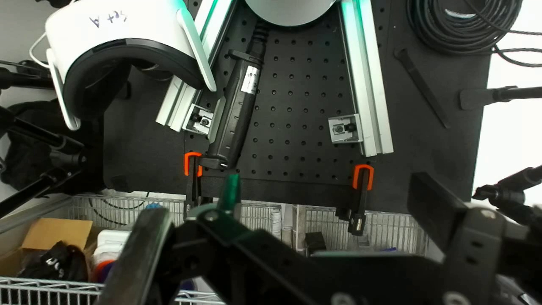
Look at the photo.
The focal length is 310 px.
Would you say the orange-tipped clamp near (363, 176) lies more than 270 millimetres from where the camera is? Return a boolean.
Answer: True
How much more distant than the white headset near (123, 25) is the point at (330, 127)? Roughly is fine. Write numbers in words.
Answer: One hundred thirty-six millimetres.
Of the two, the point at (334, 92) and the point at (104, 210), which is closest to the camera?
Answer: The point at (334, 92).
Identify whichever of the point at (321, 102) and the point at (391, 278) lies farther from the camera.
Answer: The point at (321, 102).
